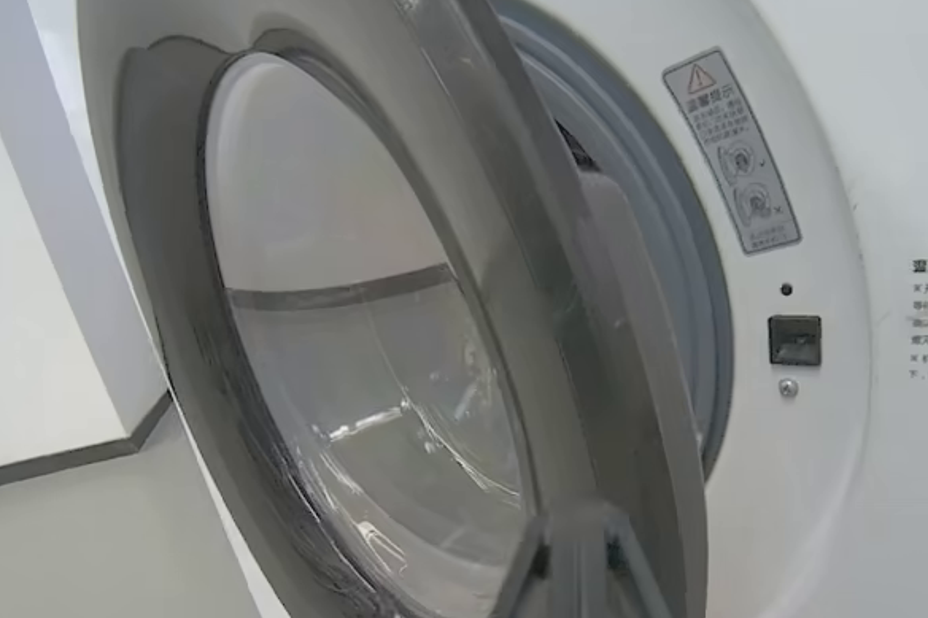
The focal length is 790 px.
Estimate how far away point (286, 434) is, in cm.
51.7
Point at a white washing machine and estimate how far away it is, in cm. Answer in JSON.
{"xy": [591, 113], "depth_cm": 33.5}
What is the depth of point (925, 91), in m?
0.26
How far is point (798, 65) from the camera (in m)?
0.27
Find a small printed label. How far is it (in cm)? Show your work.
Location: (704, 89)
Opposite edges: (691, 59), (779, 246)
Size in the image = sqrt((779 - 691)**2 + (246 - 59)**2) = 207 px
Actual size ~ 8.2 cm
Depth = focal length * actual size / size in the image = 790 * 8.2 / 207 = 31.3 cm
